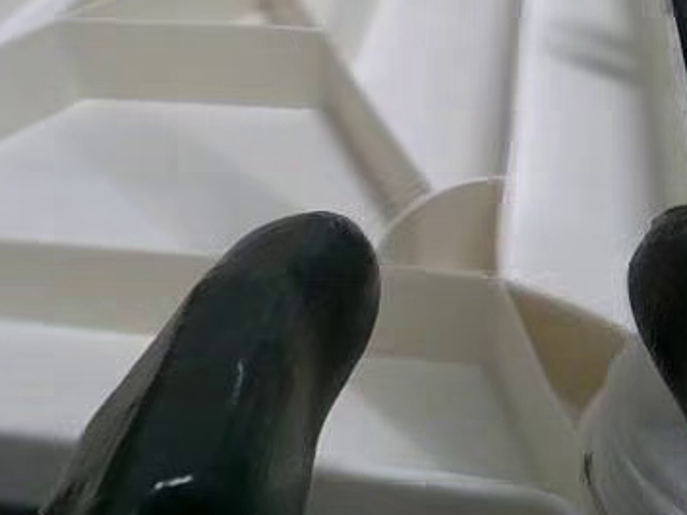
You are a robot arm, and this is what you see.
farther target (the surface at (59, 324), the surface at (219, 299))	the surface at (59, 324)
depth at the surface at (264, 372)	0.067 meters
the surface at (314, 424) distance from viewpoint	0.084 meters
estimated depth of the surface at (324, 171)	0.218 meters
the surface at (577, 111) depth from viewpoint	0.208 meters
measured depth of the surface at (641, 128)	0.202 meters
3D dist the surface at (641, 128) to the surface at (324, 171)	0.087 meters
